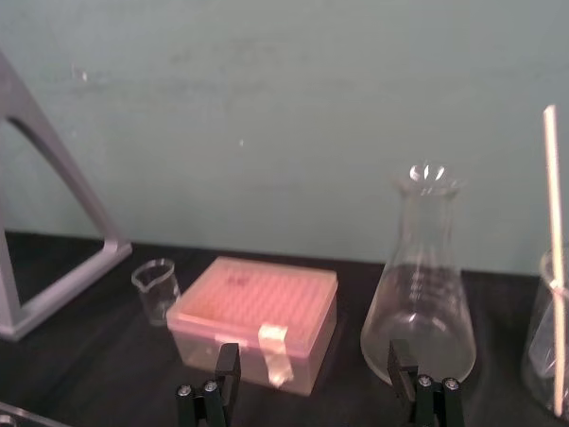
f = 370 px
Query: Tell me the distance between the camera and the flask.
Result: around 25.4 cm
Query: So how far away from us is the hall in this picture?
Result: not in view
